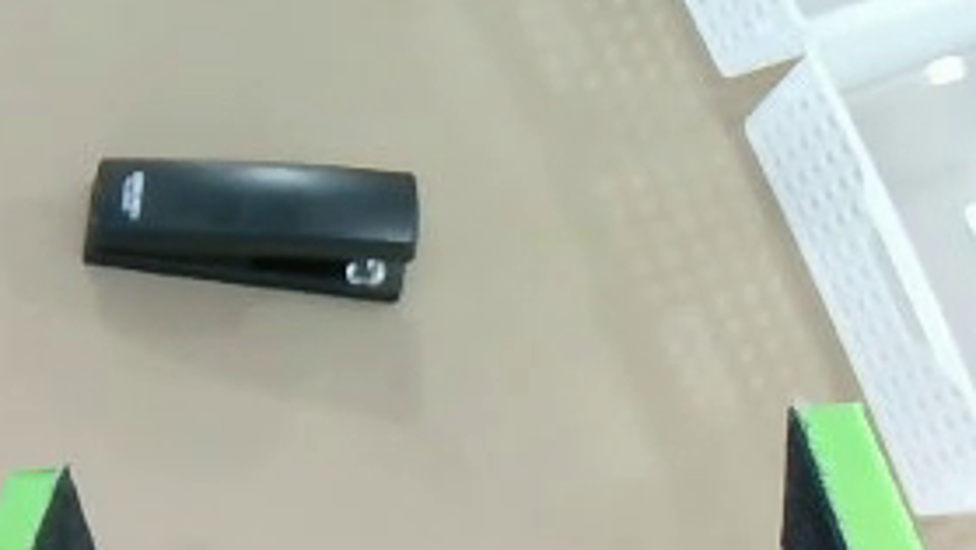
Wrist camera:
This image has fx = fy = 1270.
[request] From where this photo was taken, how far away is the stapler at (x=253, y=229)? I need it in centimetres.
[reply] 42.7 centimetres.
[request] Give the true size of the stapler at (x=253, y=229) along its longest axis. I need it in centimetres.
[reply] 11.3 centimetres.
